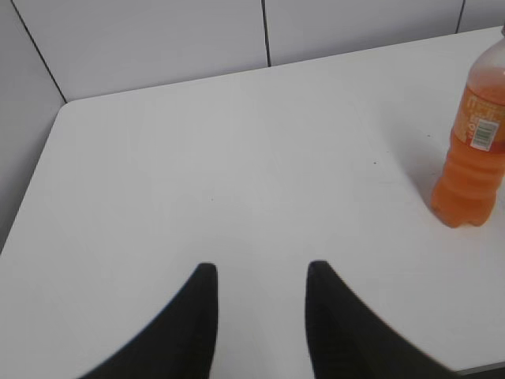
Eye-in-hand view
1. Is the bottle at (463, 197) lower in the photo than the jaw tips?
no
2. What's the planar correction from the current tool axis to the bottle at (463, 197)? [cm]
20.6 cm right, then 8.3 cm down
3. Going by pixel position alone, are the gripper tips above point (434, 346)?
yes
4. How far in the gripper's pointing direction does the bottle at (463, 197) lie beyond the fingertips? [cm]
25.8 cm
